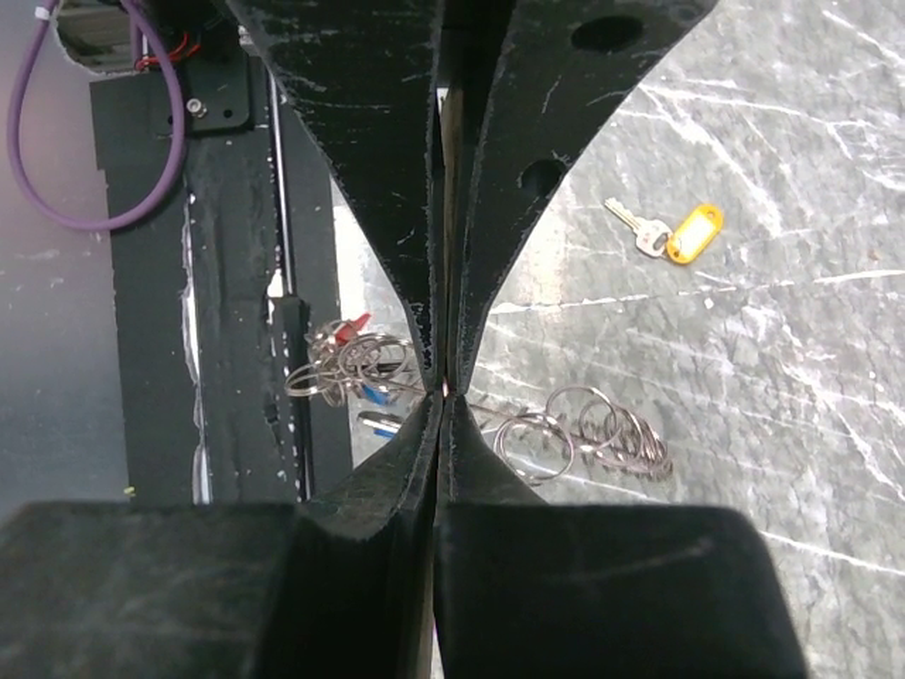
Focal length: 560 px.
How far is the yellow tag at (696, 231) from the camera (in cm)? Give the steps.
True size ~ 4.9 cm
Edge pixels: (672, 259), (717, 208)
Size in pixels = sqrt((717 - 672)**2 + (259 - 208)**2) = 68 px
Distance from the camera = focal length * true size / size in pixels = 560 * 4.9 / 68 = 40.4 cm
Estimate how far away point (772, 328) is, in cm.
38.1
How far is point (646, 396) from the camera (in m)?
0.379
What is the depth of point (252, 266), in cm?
39.0
